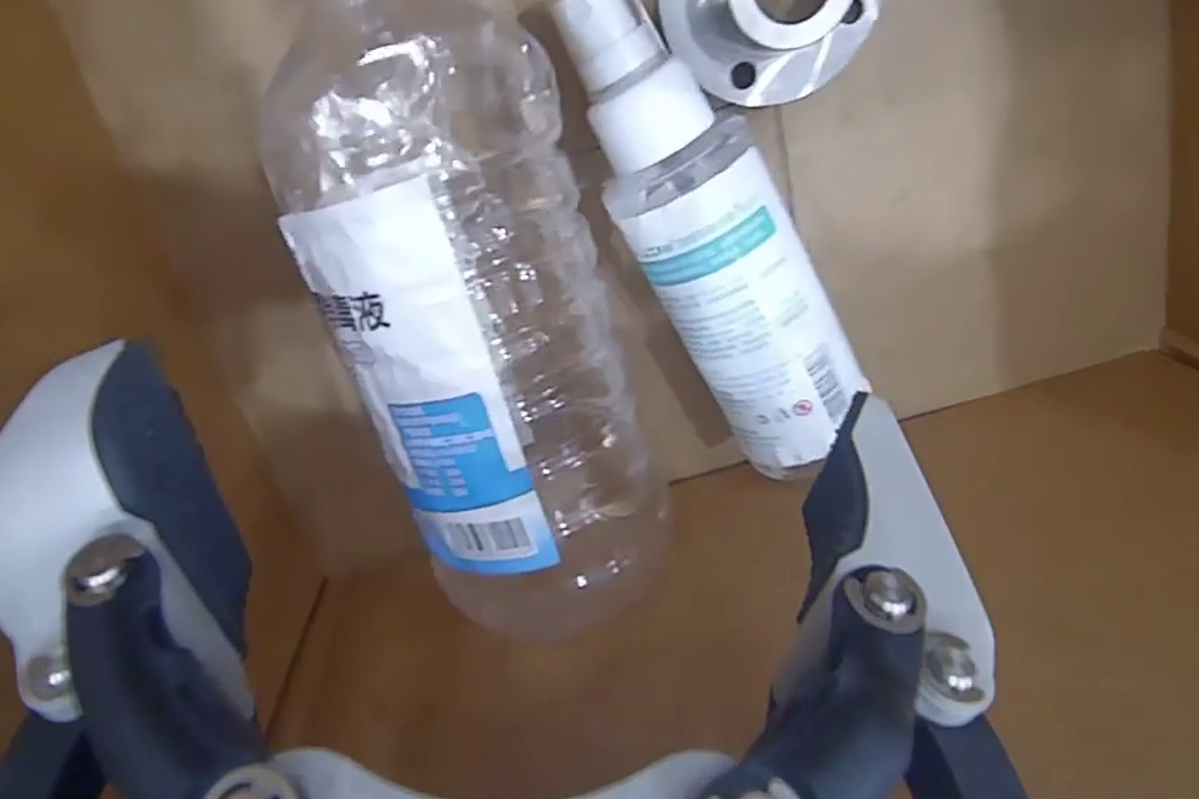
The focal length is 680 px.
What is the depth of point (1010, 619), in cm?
14.7
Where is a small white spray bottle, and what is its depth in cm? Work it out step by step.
Location: (693, 196)
Edges: (636, 257), (772, 182)
Size in pixels = √((772 − 636)² + (257 − 182)²) = 155 px
Actual size ≈ 3.6 cm
Depth = focal length × actual size / size in pixels = 680 × 3.6 / 155 = 15.8 cm
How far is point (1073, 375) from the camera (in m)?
0.209
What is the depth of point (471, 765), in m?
0.159
